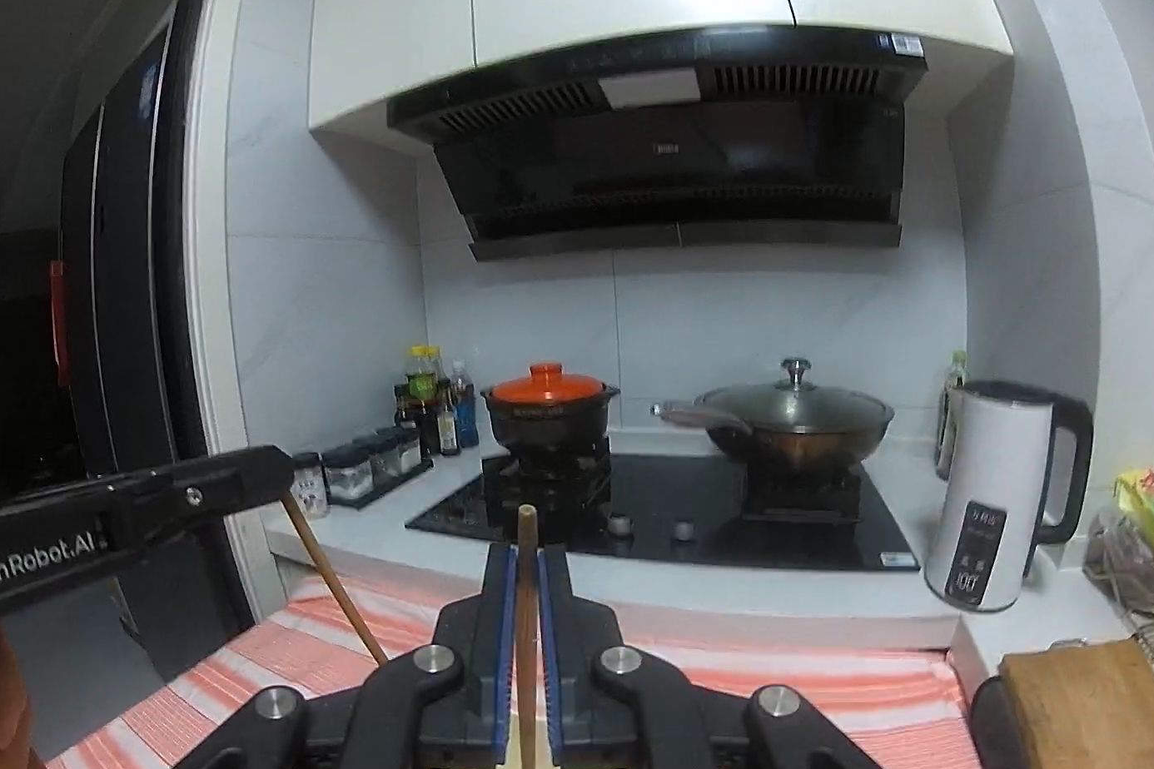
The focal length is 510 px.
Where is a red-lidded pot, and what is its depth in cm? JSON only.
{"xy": [543, 411], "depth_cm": 80.2}
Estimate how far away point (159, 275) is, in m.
0.676
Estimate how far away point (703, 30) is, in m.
0.531
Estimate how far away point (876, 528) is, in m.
0.593
